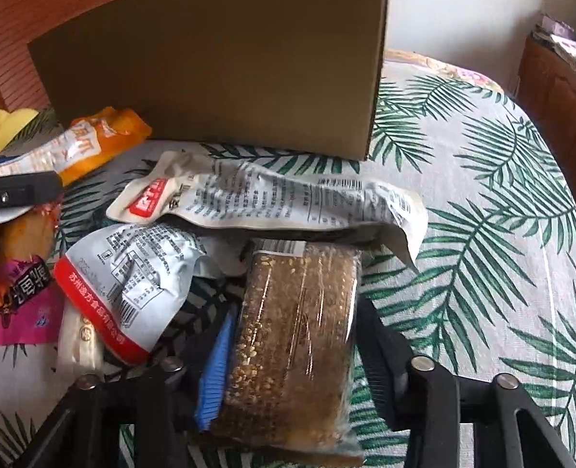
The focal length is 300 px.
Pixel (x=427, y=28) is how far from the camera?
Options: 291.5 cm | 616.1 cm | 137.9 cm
137.9 cm
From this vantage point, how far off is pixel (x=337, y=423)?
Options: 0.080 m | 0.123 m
0.080 m
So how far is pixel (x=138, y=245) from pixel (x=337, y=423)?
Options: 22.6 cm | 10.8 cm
10.8 cm
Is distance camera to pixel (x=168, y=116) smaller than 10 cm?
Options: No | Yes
No
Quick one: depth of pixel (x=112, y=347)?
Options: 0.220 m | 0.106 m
0.106 m
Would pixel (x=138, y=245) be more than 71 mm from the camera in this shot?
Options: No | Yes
Yes
